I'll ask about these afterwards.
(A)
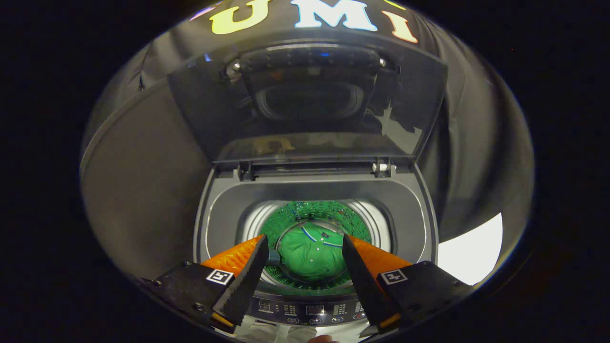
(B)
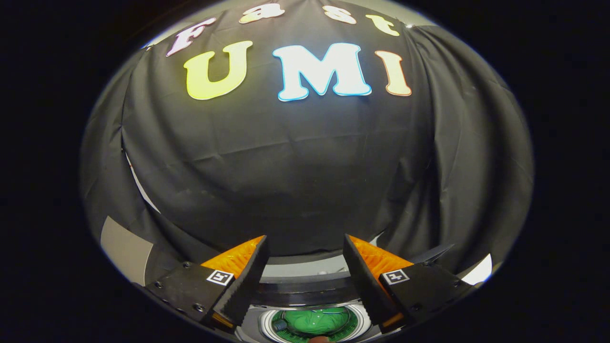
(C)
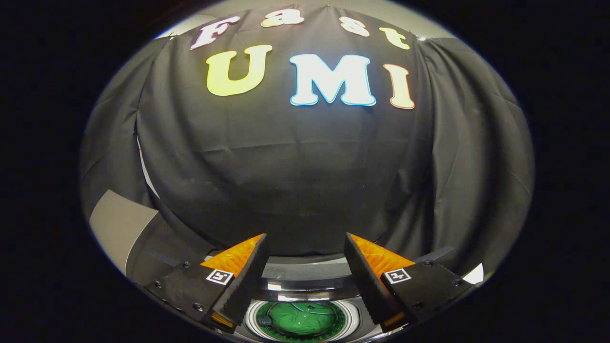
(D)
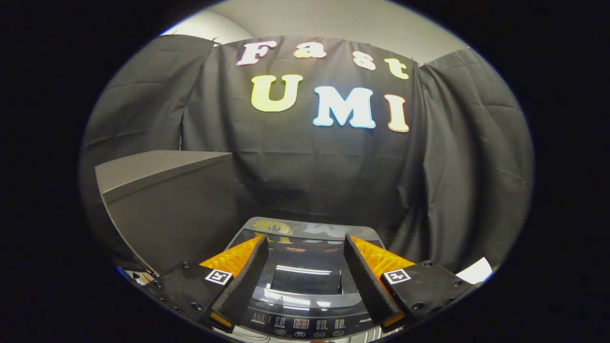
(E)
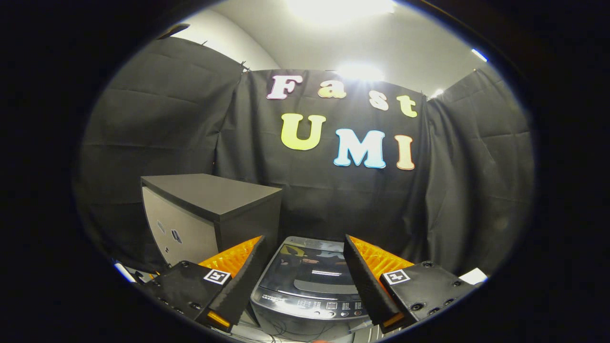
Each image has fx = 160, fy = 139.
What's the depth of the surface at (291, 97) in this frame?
The estimated depth of the surface at (291, 97) from the camera is 109.4 centimeters.
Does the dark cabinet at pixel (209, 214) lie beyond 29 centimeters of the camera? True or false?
False.
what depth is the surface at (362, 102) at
Measured from the camera, the surface at (362, 102) is 108.2 centimeters away.
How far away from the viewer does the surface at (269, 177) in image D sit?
The photo places the surface at (269, 177) in image D at a depth of 88.3 centimeters.
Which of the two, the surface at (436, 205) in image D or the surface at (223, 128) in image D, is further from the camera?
Comparing how far the surface at (436, 205) in image D and the surface at (223, 128) in image D are from the camera, the farther is the surface at (223, 128) in image D.
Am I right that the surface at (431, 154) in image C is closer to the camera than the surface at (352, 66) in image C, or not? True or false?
False.
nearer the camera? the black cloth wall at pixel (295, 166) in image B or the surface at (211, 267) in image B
Looking at the black cloth wall at pixel (295, 166) in image B and the surface at (211, 267) in image B, what sits nearer the lens is the surface at (211, 267) in image B.
